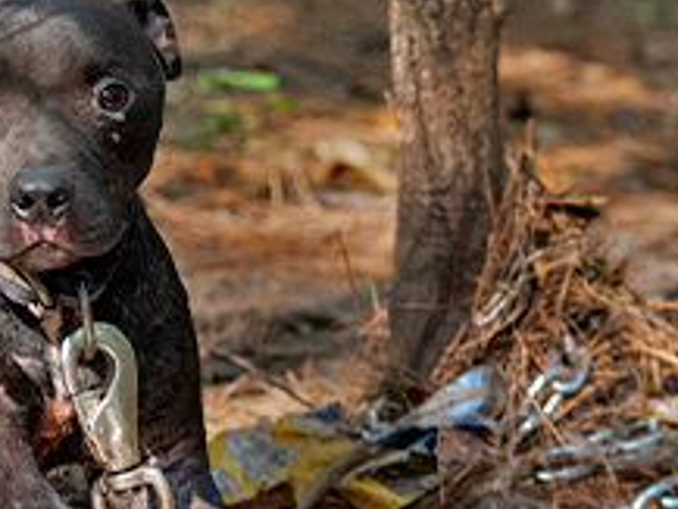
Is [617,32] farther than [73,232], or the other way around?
[617,32]

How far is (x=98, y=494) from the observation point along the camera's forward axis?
219cm

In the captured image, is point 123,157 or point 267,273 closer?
point 123,157

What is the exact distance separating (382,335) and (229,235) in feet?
5.31

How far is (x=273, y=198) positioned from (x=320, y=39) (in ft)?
7.59

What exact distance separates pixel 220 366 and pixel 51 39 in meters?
1.94

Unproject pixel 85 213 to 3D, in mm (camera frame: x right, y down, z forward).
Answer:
(-275, -45, 2031)

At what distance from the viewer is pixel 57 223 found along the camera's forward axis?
202cm

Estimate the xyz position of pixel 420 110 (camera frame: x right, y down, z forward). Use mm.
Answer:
(144, -253, 3160)

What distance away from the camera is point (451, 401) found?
10.4 ft

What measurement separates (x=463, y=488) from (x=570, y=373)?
0.31m

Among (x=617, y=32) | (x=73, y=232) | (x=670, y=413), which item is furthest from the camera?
(x=617, y=32)

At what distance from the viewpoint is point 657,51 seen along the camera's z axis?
7570 mm

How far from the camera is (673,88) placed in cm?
693

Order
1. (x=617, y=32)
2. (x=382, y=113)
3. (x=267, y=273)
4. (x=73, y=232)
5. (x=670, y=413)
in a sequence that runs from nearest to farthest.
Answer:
(x=73, y=232) < (x=670, y=413) < (x=267, y=273) < (x=382, y=113) < (x=617, y=32)

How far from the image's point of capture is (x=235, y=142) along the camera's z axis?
5557mm

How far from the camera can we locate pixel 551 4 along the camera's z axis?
8362 millimetres

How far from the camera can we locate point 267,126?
6.03 meters

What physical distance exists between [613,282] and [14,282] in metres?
1.41

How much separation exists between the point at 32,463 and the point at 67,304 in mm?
231

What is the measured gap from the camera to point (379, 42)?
7465 mm

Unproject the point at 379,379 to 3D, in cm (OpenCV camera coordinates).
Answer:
(8, 24, 341)

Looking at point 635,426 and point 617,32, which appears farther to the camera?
point 617,32
